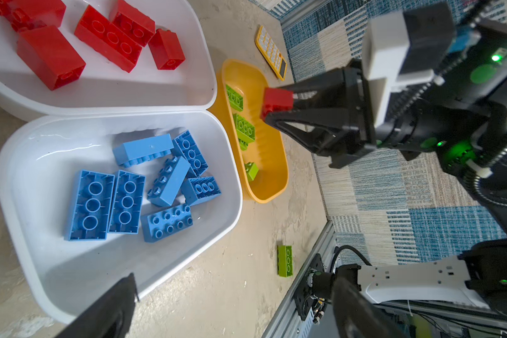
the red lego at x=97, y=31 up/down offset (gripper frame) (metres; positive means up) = 0.114
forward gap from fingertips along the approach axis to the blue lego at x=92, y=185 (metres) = 0.130
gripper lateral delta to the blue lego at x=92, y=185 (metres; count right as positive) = -0.145
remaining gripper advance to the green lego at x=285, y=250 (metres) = 0.297
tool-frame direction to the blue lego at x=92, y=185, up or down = down
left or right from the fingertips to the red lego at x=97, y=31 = left
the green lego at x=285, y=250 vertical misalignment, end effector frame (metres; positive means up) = -0.287
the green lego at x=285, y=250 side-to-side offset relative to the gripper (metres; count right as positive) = 0.122
